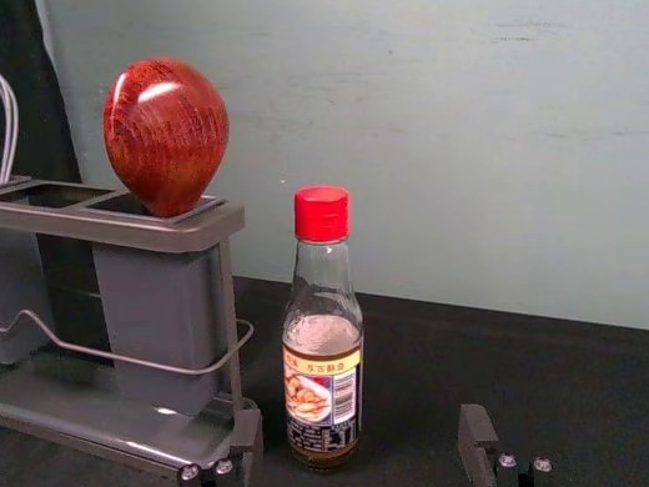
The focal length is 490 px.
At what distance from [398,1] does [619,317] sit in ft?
1.939

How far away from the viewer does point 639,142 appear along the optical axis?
674 millimetres

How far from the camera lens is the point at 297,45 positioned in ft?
2.536

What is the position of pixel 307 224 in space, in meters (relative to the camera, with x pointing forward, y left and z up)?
(0.251, 0.009, 0.010)

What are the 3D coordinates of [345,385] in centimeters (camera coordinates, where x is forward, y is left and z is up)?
(28.2, -1.2, -8.1)

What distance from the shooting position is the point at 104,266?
26.9 centimetres

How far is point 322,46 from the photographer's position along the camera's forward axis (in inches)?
30.03

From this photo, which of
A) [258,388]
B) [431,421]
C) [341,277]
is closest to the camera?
[341,277]

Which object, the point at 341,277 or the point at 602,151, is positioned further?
the point at 602,151

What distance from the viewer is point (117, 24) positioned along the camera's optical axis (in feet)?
2.786

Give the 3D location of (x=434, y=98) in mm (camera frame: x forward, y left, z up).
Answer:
(740, -167, 220)

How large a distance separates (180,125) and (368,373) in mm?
260

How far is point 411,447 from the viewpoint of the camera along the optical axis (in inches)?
12.87

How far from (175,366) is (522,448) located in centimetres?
23.2

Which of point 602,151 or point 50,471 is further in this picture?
point 602,151

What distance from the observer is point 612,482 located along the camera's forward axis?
0.984 feet

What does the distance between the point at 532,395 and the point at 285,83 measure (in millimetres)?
611

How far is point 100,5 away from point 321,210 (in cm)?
81.7

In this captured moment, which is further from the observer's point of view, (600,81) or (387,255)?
(387,255)

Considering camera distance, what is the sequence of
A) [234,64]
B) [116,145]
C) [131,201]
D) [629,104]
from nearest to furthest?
[116,145], [131,201], [629,104], [234,64]

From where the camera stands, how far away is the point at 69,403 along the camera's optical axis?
34.0 centimetres

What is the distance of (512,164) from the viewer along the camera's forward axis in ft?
2.420

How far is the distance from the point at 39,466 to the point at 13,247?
0.460 feet
